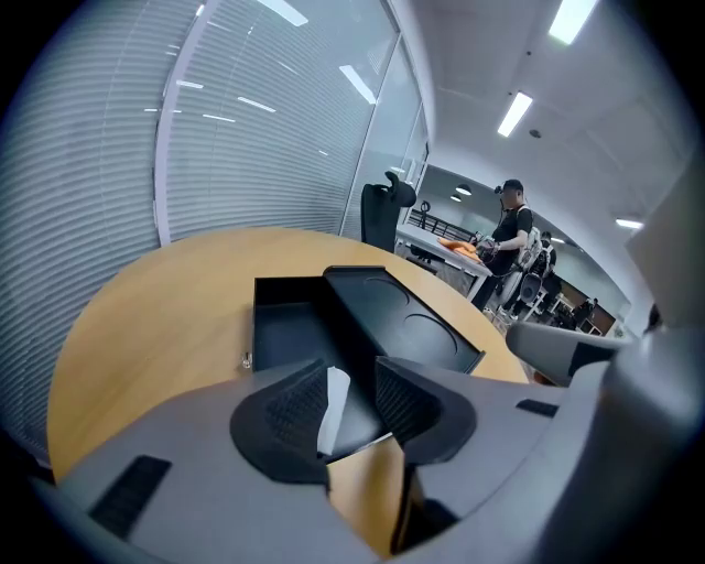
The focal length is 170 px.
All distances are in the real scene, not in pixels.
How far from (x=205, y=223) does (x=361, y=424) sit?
632mm

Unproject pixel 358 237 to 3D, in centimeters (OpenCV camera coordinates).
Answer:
(7.0, -40.3, 154.9)

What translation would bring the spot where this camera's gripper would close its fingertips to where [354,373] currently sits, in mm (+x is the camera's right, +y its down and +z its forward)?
(-4, 65, 82)

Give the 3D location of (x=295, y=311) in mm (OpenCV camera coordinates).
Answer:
(-88, 50, 254)

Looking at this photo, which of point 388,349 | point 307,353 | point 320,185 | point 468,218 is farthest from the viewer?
point 468,218

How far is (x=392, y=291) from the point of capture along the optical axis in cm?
26.7

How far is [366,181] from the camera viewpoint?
1.190 m

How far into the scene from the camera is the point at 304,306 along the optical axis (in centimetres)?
26.7

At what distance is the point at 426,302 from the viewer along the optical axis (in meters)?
0.414

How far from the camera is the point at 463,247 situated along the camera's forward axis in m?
1.323

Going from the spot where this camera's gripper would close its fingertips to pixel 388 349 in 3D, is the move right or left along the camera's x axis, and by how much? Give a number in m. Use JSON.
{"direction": "right", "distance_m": 0.030}

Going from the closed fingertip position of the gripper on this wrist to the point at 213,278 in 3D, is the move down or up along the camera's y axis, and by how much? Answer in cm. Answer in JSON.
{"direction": "up", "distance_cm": 5.6}

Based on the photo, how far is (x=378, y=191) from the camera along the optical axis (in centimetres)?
78.6

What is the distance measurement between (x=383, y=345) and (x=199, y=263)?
15.60 inches

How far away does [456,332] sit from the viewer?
20.7 cm

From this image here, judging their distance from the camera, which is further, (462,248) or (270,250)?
(462,248)

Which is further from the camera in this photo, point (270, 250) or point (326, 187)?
point (326, 187)

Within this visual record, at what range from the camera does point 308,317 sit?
0.252 meters

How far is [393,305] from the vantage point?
9.14 inches

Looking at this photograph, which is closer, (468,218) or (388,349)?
(388,349)

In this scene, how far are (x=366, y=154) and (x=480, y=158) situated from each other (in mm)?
3491

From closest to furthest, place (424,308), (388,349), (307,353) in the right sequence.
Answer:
(388,349) → (307,353) → (424,308)

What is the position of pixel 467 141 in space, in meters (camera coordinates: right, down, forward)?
(2.462, -2.932, 2.475)

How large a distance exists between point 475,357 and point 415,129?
8.438 ft

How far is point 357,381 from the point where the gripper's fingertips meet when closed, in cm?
10.3

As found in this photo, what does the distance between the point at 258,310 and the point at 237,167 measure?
0.499m

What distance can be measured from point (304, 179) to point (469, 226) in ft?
15.746
